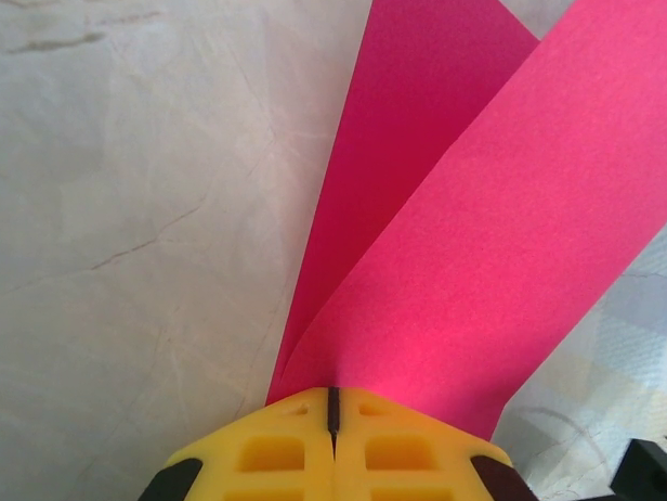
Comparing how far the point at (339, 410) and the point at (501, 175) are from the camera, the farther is the point at (501, 175).
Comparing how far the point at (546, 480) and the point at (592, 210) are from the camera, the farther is the point at (546, 480).
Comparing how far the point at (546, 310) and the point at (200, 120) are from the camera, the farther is the point at (546, 310).
